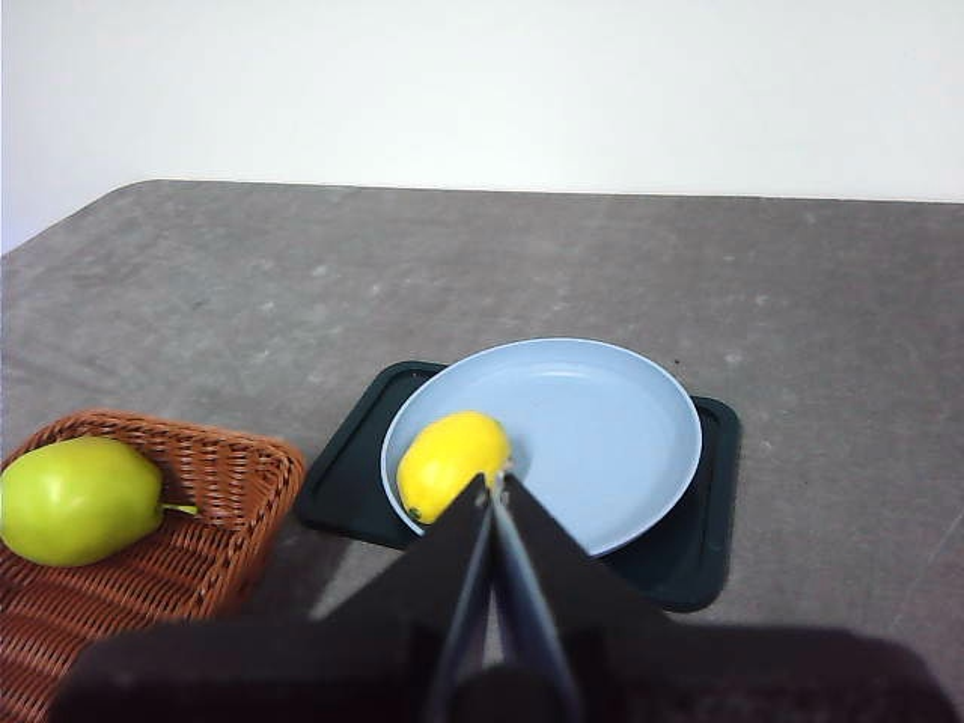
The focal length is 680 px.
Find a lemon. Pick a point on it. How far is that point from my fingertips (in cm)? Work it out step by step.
Where the fingertips would meet: at (499, 522), depth ≈ 12.3 cm
Lemon: at (463, 445), depth ≈ 38.9 cm
Forward = object depth − fingertip depth = 38.9 − 12.3 = 26.6 cm
Right of the fingertips ≈ -1.9 cm
Down from the fingertips ≈ 2.0 cm
Straight-line distance = √(forward² + right² + down²) = √(26.6² + (-1.9)² + 2.0²) = 26.7 cm
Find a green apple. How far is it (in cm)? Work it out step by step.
Position in the image: (79, 497)
Opposite edges: (58, 443), (112, 552)
Span in pixels = √((112 − 58)² + (552 − 443)²) = 122 px
Real span ≈ 7.2 cm
Distance from the camera = focal length × real span ÷ span in pixels = 680 × 7.2 ÷ 122 = 40.1 cm
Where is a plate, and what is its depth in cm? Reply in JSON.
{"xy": [600, 425], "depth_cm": 45.0}
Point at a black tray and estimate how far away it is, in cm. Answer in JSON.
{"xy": [678, 561], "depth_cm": 37.4}
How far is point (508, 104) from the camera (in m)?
0.743
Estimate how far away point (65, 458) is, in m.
0.394
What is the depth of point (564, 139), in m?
0.745
